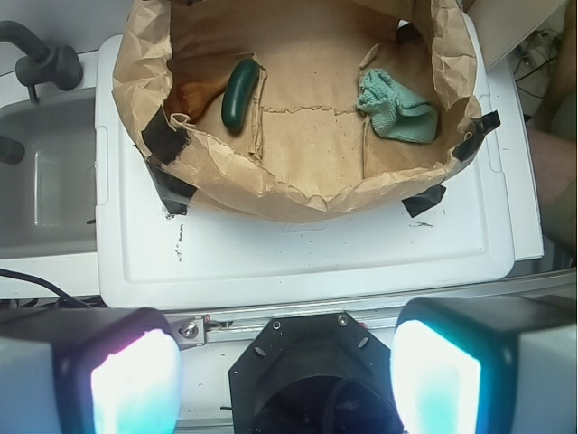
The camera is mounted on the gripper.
**Are the camera and the surface at column 573, row 211 less than 0.7 m apart?**
Yep

**how far apart the surface at column 573, row 211 and the surface at column 459, row 66
Give it in m.**
0.342

**Camera-to-surface at column 198, row 384 range? Give it in m.**
0.277

**Give me the range from the camera to the surface at column 209, row 409. Give it in m.**
0.274

**So how far away from us is the surface at column 195, row 151 in this picture? Give it in m.**
0.176

**What's nearer the camera in this picture, the surface at column 12, row 179 or the surface at column 459, row 66?**
surface at column 459, row 66

**camera to the surface at column 144, row 188 distance pls
Give it in m.**
0.295

**distance from the surface at column 12, row 179 to the surface at column 198, row 384? Give it in m.**
0.302

